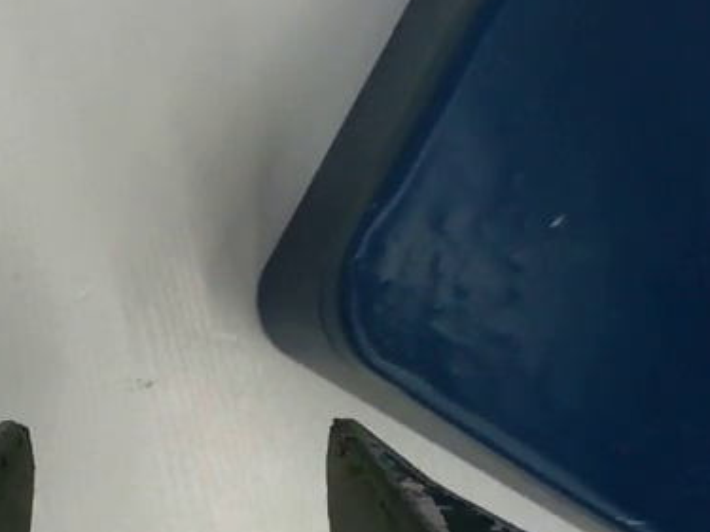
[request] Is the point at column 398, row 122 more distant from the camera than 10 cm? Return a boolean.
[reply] true
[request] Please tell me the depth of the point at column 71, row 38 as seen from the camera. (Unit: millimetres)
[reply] 244 mm
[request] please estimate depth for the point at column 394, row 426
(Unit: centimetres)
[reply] 29.0 cm
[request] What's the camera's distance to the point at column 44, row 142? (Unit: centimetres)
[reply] 23.9 cm
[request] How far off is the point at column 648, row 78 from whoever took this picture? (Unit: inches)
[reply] 10.1 in
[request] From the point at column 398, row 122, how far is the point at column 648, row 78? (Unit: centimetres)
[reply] 7.4 cm
